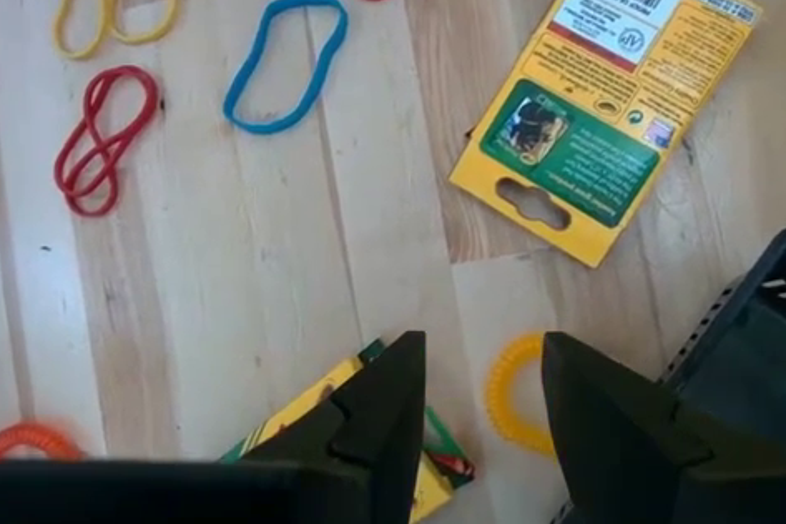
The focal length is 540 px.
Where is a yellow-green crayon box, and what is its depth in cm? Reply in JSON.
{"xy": [642, 34], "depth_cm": 20.6}
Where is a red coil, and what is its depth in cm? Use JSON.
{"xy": [110, 147], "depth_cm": 25.5}
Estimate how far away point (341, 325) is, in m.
0.237
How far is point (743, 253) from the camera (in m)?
0.211
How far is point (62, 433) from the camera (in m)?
0.257
